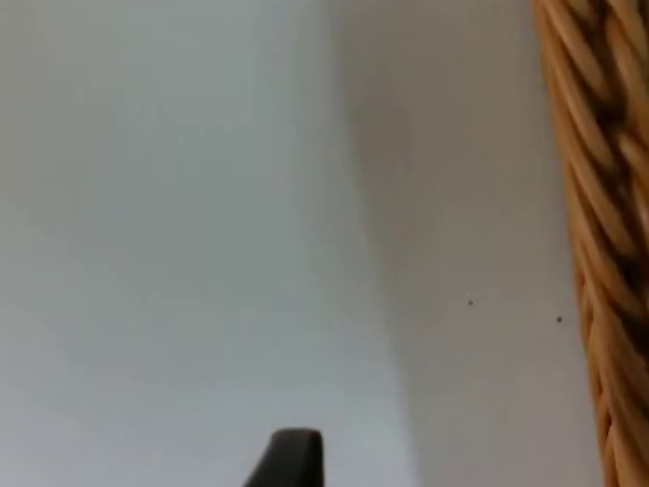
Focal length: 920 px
How far does pixel 581,240 lie from the point of view of this shot?
Answer: 15.2 cm or so.
What's the camera depth reading for pixel 263,333?
Answer: 20.4 cm or so.
Which is nearer in depth, pixel 556,329 or pixel 624,110?
Answer: The nearer one is pixel 624,110.
Give the depth of pixel 424,373 relative to the camera.
Answer: Pixel 424,373 sits about 20.8 cm away.
Let me know the depth of pixel 204,118.
Answer: Pixel 204,118 sits about 20.2 cm away.
Now find how far pixel 624,110 is from pixel 424,373.
Answer: I'd say 8.3 cm.
